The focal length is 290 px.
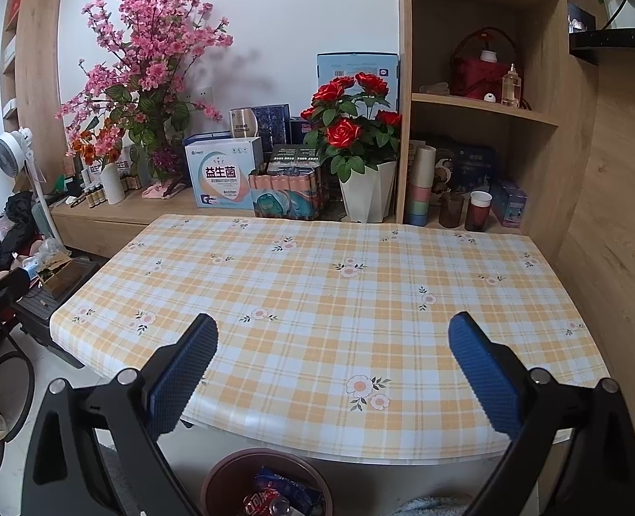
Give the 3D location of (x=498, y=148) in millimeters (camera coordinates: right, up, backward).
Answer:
(660, 390, -847)

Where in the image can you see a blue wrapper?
(286, 483)

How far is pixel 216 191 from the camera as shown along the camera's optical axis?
3.161ft

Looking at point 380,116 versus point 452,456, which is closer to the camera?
point 452,456

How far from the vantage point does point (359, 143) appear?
680 millimetres

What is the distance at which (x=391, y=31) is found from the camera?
0.756 meters

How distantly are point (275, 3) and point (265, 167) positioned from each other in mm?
668

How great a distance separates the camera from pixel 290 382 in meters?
0.407

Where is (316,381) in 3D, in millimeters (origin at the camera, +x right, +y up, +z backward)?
(-3, -187, -408)

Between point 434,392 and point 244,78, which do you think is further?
point 244,78

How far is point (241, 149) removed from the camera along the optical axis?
0.849 m

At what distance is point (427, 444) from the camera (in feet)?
1.008

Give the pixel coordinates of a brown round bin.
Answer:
(221,479)

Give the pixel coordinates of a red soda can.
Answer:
(265, 505)

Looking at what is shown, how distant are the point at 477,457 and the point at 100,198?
5.662 ft

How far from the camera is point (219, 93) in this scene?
1032 millimetres

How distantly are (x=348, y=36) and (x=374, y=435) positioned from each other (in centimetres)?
112.8

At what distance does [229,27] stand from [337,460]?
1.367 m

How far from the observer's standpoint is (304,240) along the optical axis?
734 mm

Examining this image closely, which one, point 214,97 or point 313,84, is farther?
point 214,97
